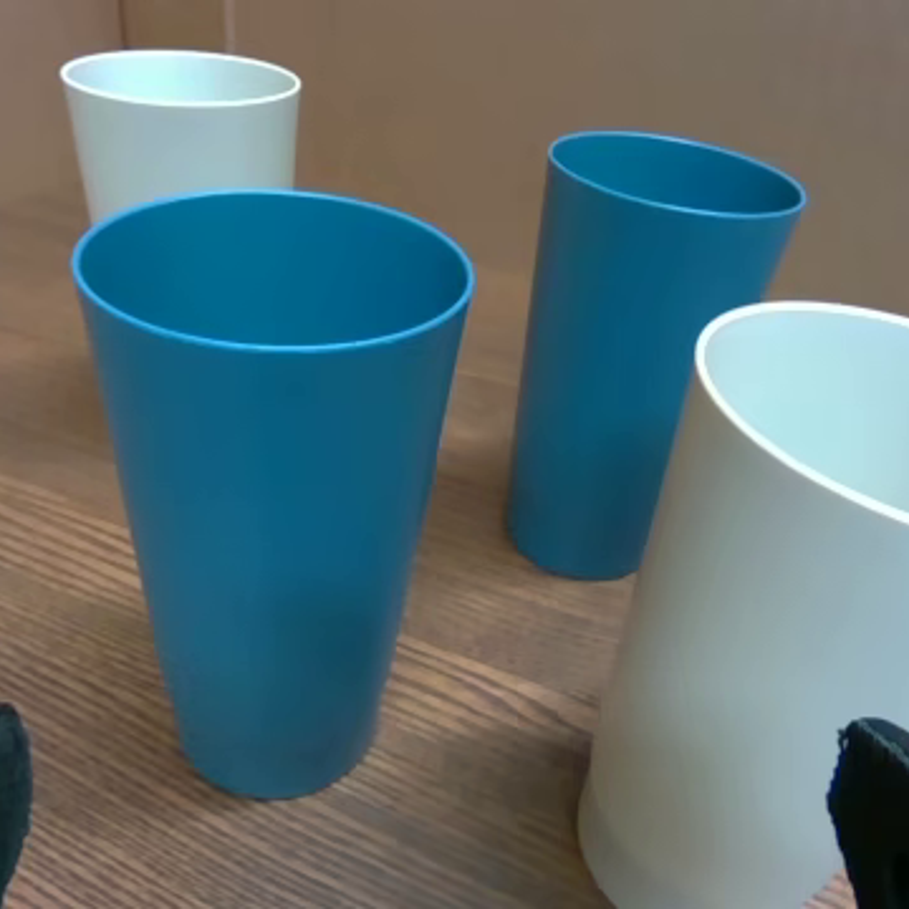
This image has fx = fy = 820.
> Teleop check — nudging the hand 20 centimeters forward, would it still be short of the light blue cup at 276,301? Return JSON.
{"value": false}
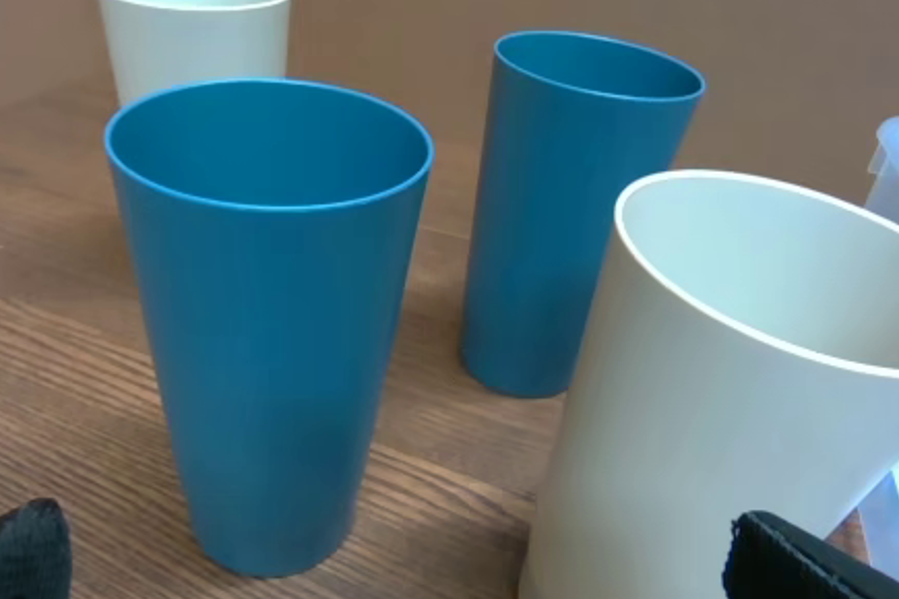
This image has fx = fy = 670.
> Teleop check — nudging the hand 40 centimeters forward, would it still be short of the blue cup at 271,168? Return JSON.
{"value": false}
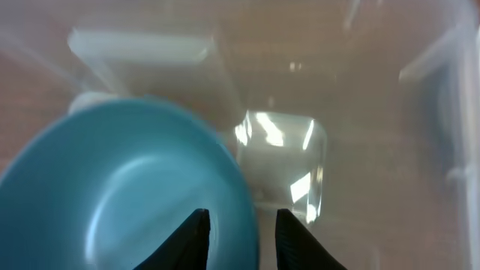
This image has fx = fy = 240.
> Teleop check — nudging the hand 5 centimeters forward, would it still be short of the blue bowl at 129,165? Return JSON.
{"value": true}
